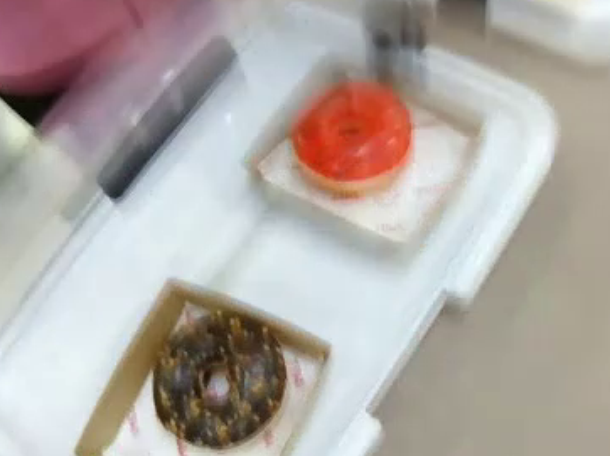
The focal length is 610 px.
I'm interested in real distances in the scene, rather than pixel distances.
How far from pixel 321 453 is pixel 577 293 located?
0.701ft

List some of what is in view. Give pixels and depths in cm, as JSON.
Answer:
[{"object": "chocolate donut", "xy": [218, 381], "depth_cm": 39.8}]

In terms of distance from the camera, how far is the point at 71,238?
0.874ft

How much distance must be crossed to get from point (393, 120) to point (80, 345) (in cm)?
29.4

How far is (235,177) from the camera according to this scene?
48.7 centimetres

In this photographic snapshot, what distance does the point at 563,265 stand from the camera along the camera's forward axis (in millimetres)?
419

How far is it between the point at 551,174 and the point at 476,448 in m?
0.221

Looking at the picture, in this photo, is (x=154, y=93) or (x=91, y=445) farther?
(x=91, y=445)

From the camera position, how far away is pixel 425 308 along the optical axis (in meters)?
0.400

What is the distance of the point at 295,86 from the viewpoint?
0.519 m

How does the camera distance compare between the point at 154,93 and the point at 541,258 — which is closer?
the point at 154,93

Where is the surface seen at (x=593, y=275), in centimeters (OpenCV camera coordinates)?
(21.2, 3.0, 41.2)

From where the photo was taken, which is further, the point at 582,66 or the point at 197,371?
the point at 582,66

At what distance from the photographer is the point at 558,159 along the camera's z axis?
1.512ft

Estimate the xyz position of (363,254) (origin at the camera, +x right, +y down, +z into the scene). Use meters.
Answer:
(0.042, 0.019, 0.439)

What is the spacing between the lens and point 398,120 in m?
0.456

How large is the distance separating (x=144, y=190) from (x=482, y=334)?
291 mm

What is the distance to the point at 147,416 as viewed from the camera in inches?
15.96
